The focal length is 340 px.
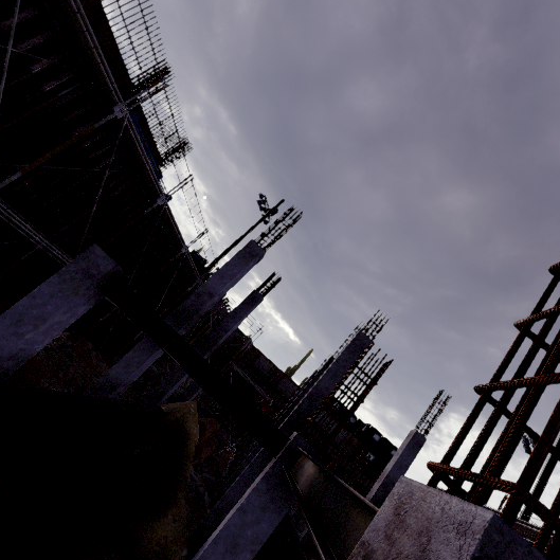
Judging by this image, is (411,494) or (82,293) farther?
(82,293)

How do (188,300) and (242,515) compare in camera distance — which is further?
(188,300)

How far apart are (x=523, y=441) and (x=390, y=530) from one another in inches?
1469

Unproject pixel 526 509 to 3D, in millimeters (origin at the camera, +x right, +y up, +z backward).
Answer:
(10346, -9672, -13247)

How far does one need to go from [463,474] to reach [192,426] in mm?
11587

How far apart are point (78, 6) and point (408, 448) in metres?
17.8

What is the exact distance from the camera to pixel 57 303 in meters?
6.05

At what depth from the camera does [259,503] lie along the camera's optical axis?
4996 millimetres

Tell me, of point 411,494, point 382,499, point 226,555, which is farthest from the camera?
point 382,499

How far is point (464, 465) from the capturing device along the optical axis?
1.16 metres

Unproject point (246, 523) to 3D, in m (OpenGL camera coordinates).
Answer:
(-0.49, -3.63, -4.89)

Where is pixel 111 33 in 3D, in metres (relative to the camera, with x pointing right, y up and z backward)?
(-6.82, 9.99, -14.68)

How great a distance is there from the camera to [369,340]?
11143mm

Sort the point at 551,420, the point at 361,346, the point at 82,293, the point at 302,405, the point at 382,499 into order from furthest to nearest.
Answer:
1. the point at 382,499
2. the point at 361,346
3. the point at 302,405
4. the point at 82,293
5. the point at 551,420

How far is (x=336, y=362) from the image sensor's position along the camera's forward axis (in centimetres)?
1081

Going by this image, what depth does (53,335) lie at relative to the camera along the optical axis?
20.8ft

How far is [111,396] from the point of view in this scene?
33.8ft

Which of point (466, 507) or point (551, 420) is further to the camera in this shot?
point (551, 420)

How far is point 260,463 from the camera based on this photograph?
9.60 metres

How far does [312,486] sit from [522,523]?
12001 mm

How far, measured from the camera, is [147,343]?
1079cm

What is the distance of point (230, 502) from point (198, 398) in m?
13.4

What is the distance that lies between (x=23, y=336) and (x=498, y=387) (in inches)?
269
